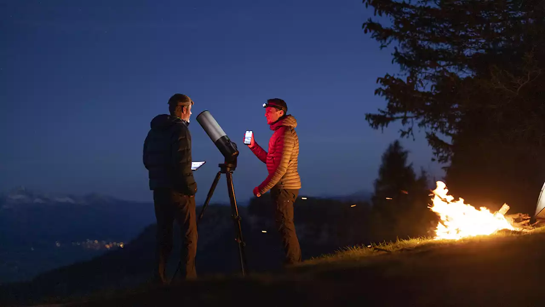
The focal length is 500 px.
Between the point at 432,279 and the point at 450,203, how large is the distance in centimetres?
497

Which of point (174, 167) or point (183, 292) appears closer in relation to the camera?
point (183, 292)

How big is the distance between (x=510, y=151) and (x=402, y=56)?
442 centimetres

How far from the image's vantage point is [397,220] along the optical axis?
733 inches

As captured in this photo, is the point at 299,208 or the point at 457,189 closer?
the point at 457,189

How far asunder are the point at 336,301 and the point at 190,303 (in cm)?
128

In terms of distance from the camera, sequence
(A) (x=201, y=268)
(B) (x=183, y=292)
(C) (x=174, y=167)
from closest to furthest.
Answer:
(B) (x=183, y=292) → (C) (x=174, y=167) → (A) (x=201, y=268)

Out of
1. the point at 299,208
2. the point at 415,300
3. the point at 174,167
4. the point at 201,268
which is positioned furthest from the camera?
the point at 299,208

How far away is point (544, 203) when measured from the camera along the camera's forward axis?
9.93 metres

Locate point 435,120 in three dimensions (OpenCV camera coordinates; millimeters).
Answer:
(5017, -1023, 15438)

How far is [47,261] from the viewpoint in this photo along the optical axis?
31484 millimetres

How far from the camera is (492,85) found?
43.9 ft

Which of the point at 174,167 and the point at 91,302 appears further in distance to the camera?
the point at 174,167

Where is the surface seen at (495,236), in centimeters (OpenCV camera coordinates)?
(346, 130, 778)

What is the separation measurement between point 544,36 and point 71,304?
13255 mm

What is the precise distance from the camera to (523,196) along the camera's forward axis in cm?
1570

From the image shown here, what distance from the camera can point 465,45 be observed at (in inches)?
610

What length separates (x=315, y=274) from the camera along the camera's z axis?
5.40 metres

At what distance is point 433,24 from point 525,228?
834 cm

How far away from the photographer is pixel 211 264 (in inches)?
790

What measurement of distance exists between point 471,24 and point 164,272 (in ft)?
41.2

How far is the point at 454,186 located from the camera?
17.4m

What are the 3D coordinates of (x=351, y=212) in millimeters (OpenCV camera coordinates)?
(3498, 2607, 22078)
